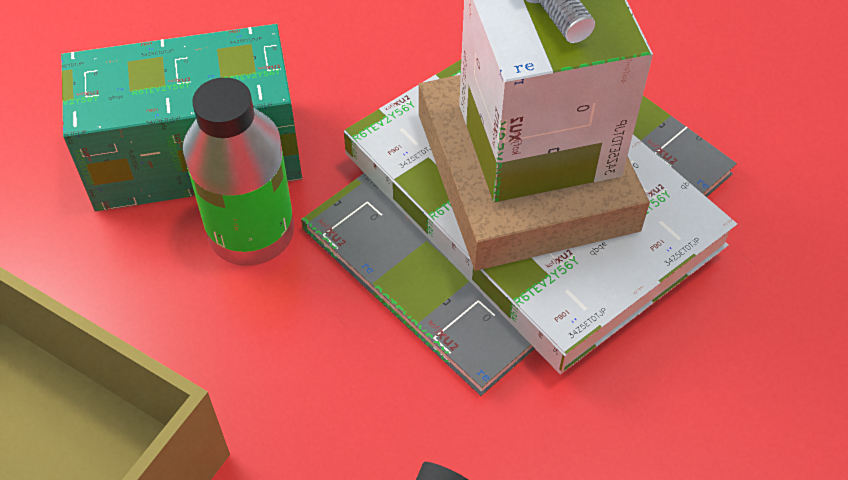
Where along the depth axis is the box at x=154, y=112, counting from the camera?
about 61.9cm

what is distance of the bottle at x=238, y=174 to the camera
about 58.1cm

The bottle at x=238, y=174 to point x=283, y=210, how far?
about 5.5cm

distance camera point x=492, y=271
about 60.8cm

